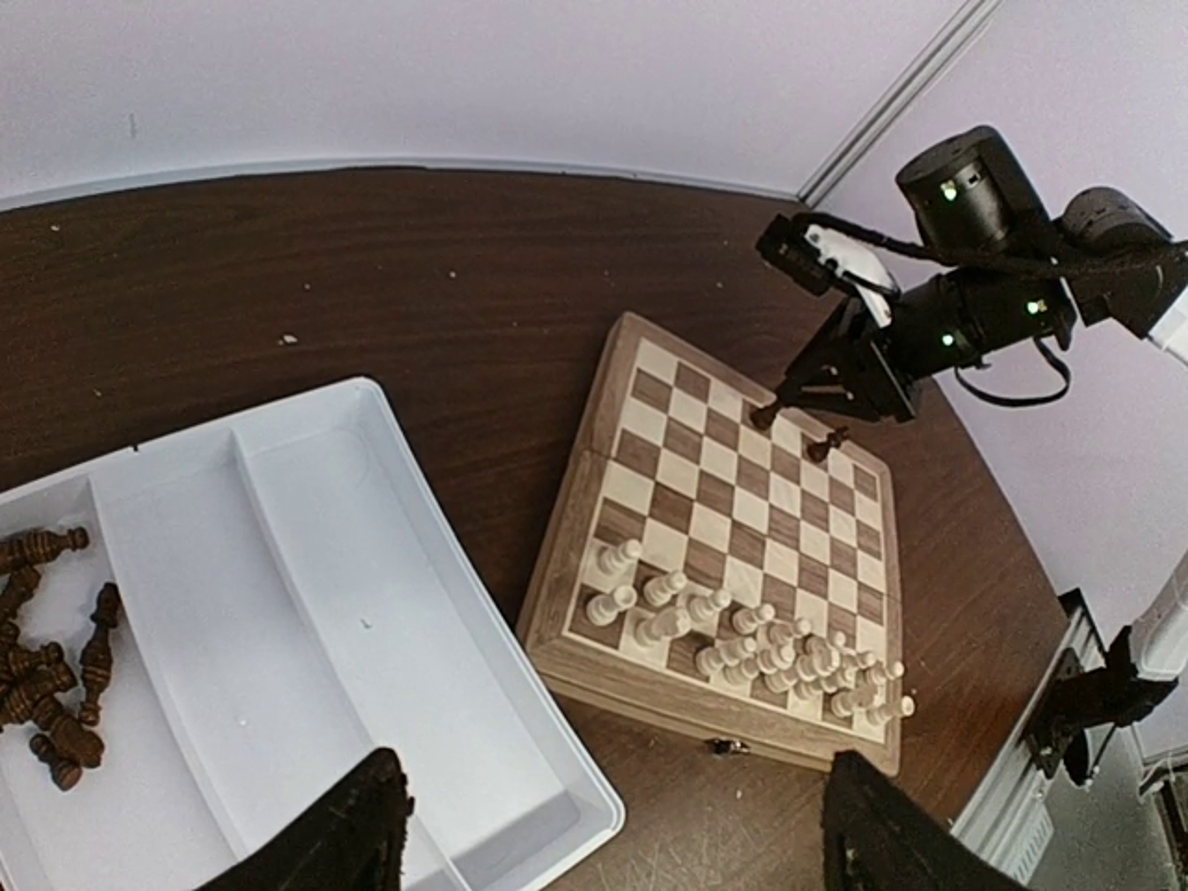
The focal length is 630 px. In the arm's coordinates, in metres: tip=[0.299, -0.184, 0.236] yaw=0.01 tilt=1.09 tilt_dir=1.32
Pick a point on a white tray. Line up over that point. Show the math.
White tray: pixel (310, 626)
Going straight down, the gripper lands at: (410, 810)
Error right in the picture ≈ -0.061 m
Error up in the picture ≈ 0.080 m
Picture right, in the arm's axes = (cos(yaw), sin(yaw)) = (cos(0.01), sin(0.01)) = (1.000, 0.010)
Picture up, in the arm's axes = (-sin(yaw), cos(yaw)) = (-0.010, 1.000)
Move = error right × picture right + error up × picture up = -0.061 × (1.000, 0.010) + 0.080 × (-0.010, 1.000) = (-0.062, 0.079) m
New position = tip + move = (0.299, -0.184) + (-0.062, 0.079) = (0.237, -0.105) m
Distance to move = √((-0.062)² + 0.079²) = 0.100 m
Lined up before moving (within 0.02 m)? 0.100 ≥ 0.02, so no
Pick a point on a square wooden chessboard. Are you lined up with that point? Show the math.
Square wooden chessboard: pixel (728, 505)
Going straight down, the gripper lands at: (410, 810)
Error right in the picture ≈ 0.182 m
Error up in the picture ≈ 0.207 m
Picture right, in the arm's axes = (cos(yaw), sin(yaw)) = (cos(0.01), sin(0.01)) = (1.000, 0.010)
Picture up, in the arm's axes = (-sin(yaw), cos(yaw)) = (-0.010, 1.000)
Move = error right × picture right + error up × picture up = 0.182 × (1.000, 0.010) + 0.207 × (-0.010, 1.000) = (0.180, 0.209) m
New position = tip + move = (0.299, -0.184) + (0.180, 0.209) = (0.479, 0.025) m
Distance to move = √(0.180² + 0.209²) = 0.276 m
Lined up (within 0.02 m)? 0.276 ≥ 0.02, so no
